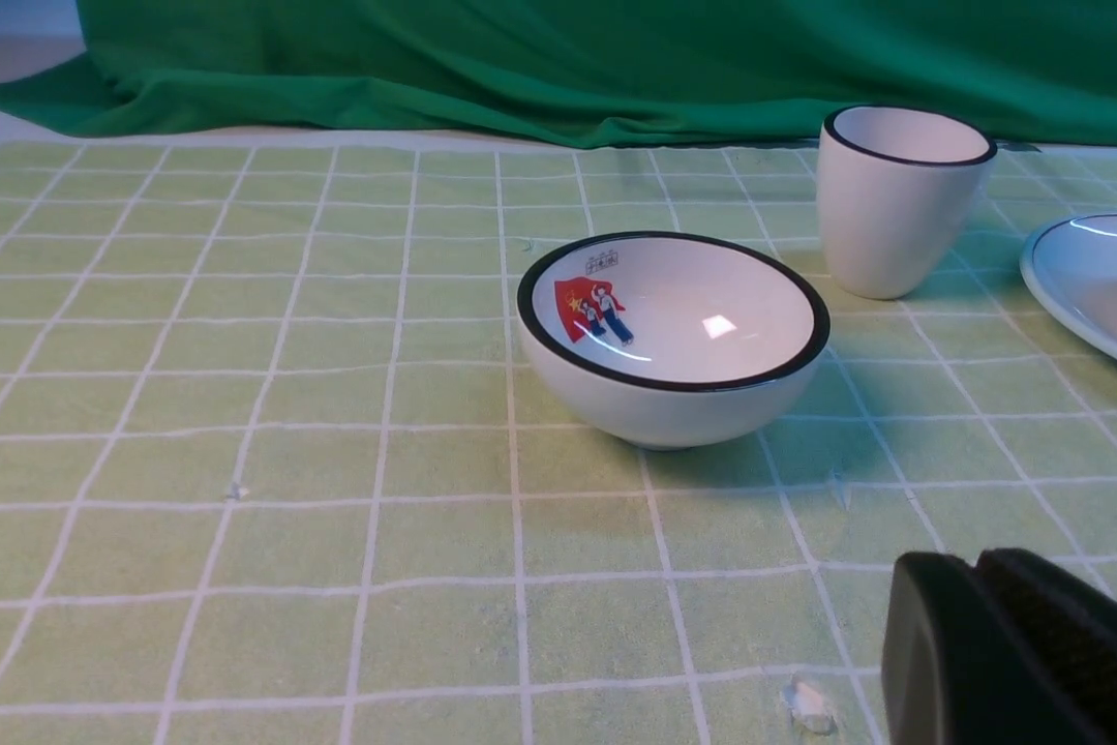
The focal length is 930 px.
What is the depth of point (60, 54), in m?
0.63
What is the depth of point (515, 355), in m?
0.41
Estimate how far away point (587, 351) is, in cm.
38.6
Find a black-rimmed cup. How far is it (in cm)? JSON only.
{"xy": [902, 203], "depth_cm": 41.8}
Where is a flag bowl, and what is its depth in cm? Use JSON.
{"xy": [671, 337], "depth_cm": 39.3}
